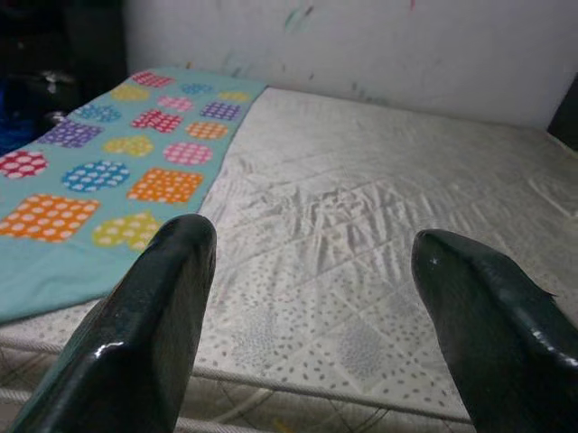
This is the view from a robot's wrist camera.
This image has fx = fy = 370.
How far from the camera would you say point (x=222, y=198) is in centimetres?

82.0 centimeters

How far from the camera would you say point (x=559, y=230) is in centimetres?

91.0 centimeters

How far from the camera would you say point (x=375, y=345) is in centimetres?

54.8 centimeters

